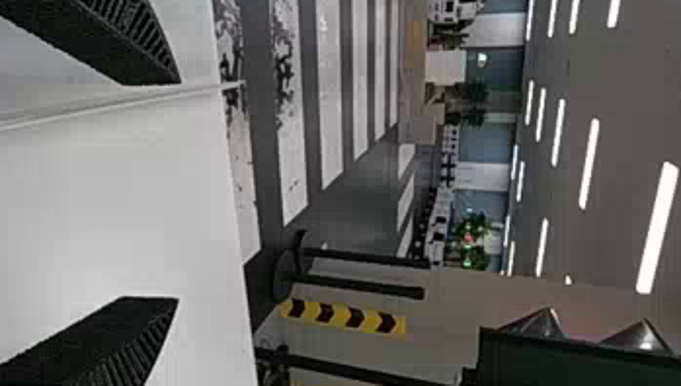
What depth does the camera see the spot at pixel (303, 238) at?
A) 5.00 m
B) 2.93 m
B)
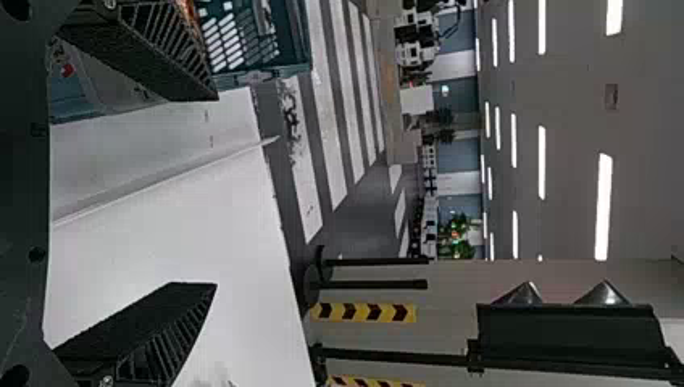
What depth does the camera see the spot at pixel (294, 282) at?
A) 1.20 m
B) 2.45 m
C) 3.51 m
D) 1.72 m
B)
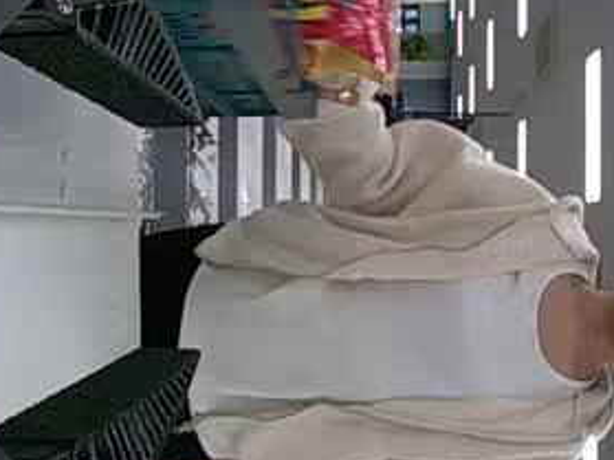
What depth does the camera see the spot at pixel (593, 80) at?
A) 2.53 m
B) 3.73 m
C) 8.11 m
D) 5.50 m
B)
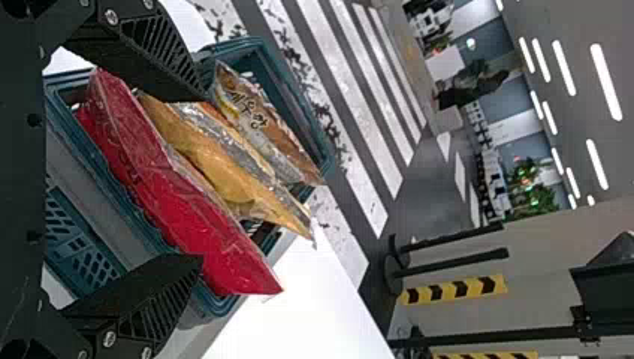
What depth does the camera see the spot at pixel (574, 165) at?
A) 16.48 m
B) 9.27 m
B)
